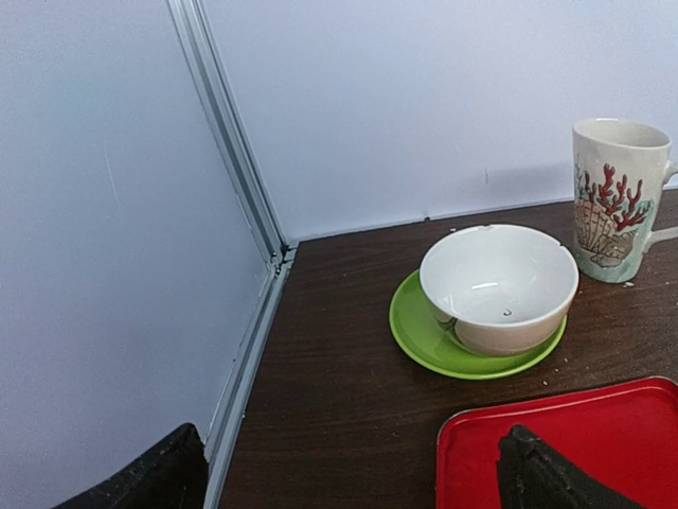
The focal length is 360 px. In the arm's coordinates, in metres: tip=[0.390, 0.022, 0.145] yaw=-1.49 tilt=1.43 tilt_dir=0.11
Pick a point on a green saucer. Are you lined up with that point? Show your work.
Green saucer: pixel (431, 347)
Spot straight below the gripper: below the image
Gap right in the image: about 0.037 m
Gap up in the image: about 0.144 m
Image right, in the arm's axes = (cos(yaw), sin(yaw)) = (cos(-1.49), sin(-1.49)) = (0.081, -0.997)
Image up, in the arm's axes = (-sin(yaw), cos(yaw)) = (0.997, 0.081)
Move = gap right * image right + gap up * image up = 0.037 * (0.081, -0.997) + 0.144 * (0.997, 0.081) = (0.147, -0.025) m
Goal = tip + move = (0.390, 0.022) + (0.147, -0.025) = (0.537, -0.003) m
Length of the move = sqrt(0.147^2 + (-0.025)^2) = 0.149 m
Lined up (within 0.02 m)? 0.149 >= 0.02, so no
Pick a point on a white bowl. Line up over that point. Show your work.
White bowl: pixel (500, 283)
Spot straight below the gripper: below the image
Gap right in the image: about 0.107 m
Gap up in the image: about 0.184 m
Image right, in the arm's axes = (cos(yaw), sin(yaw)) = (cos(-1.49), sin(-1.49)) = (0.081, -0.997)
Image up, in the arm's axes = (-sin(yaw), cos(yaw)) = (0.997, 0.081)
Move = gap right * image right + gap up * image up = 0.107 * (0.081, -0.997) + 0.184 * (0.997, 0.081) = (0.192, -0.092) m
Goal = tip + move = (0.390, 0.022) + (0.192, -0.092) = (0.582, -0.070) m
Length of the move = sqrt(0.192^2 + (-0.092)^2) = 0.213 m
Lined up already (within 0.02 m)? 0.213 >= 0.02, so no
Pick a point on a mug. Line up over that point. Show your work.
Mug: pixel (622, 164)
Spot straight below the gripper: below the image
Gap right in the image: about 0.214 m
Gap up in the image: about 0.171 m
Image right, in the arm's axes = (cos(yaw), sin(yaw)) = (cos(-1.49), sin(-1.49)) = (0.081, -0.997)
Image up, in the arm's axes = (-sin(yaw), cos(yaw)) = (0.997, 0.081)
Move = gap right * image right + gap up * image up = 0.214 * (0.081, -0.997) + 0.171 * (0.997, 0.081) = (0.188, -0.200) m
Goal = tip + move = (0.390, 0.022) + (0.188, -0.200) = (0.578, -0.178) m
Length of the move = sqrt(0.188^2 + (-0.200)^2) = 0.274 m
Lined up already (within 0.02 m)? 0.274 >= 0.02, so no
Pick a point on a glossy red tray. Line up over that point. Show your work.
Glossy red tray: pixel (616, 429)
Spot straight below the gripper: below the image
Gap right in the image: about 0.151 m
Gap up in the image: about 0.039 m
Image right, in the arm's axes = (cos(yaw), sin(yaw)) = (cos(-1.49), sin(-1.49)) = (0.081, -0.997)
Image up, in the arm's axes = (-sin(yaw), cos(yaw)) = (0.997, 0.081)
Move = gap right * image right + gap up * image up = 0.151 * (0.081, -0.997) + 0.039 * (0.997, 0.081) = (0.051, -0.147) m
Goal = tip + move = (0.390, 0.022) + (0.051, -0.147) = (0.441, -0.125) m
Length of the move = sqrt(0.051^2 + (-0.147)^2) = 0.156 m
Lined up already (within 0.02 m)? 0.156 >= 0.02, so no
